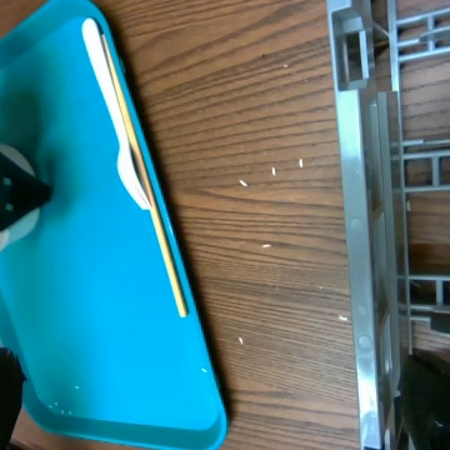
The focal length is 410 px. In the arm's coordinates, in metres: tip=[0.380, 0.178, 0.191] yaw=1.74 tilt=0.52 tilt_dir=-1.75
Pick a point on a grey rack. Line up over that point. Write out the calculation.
Grey rack: pixel (368, 26)
Going straight down, the gripper lands at: (356, 208)
Gap right in the image ≈ 0.009 m
Gap up in the image ≈ 0.094 m
Image right, in the arm's axes = (cos(yaw), sin(yaw)) = (cos(1.74), sin(1.74)) = (-0.168, 0.986)
Image up, in the arm's axes = (-sin(yaw), cos(yaw)) = (-0.986, -0.168)
Move = gap right × image right + gap up × image up = 0.009 × (-0.168, 0.986) + 0.094 × (-0.986, -0.168) = (-0.094, -0.007) m
New position = tip + move = (0.380, 0.178) + (-0.094, -0.007) = (0.286, 0.171) m
Length of the move = √((-0.094)² + (-0.007)²) = 0.094 m
Lined up before moving (within 0.02 m)? 0.094 ≥ 0.02, so no
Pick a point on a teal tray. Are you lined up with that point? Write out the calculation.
Teal tray: pixel (123, 386)
Going straight down, the gripper lands at: (356, 208)
Gap right in the image ≈ -0.209 m
Gap up in the image ≈ -0.211 m
Image right, in the arm's axes = (cos(yaw), sin(yaw)) = (cos(1.74), sin(1.74)) = (-0.168, 0.986)
Image up, in the arm's axes = (-sin(yaw), cos(yaw)) = (-0.986, -0.168)
Move = gap right × image right + gap up × image up = -0.209 × (-0.168, 0.986) + (-0.211) × (-0.986, -0.168) = (0.243, -0.171) m
New position = tip + move = (0.380, 0.178) + (0.243, -0.171) = (0.623, 0.007) m
Length of the move = √(0.243² + (-0.171)²) = 0.297 m
Lined up (within 0.02 m)? 0.297 ≥ 0.02, so no
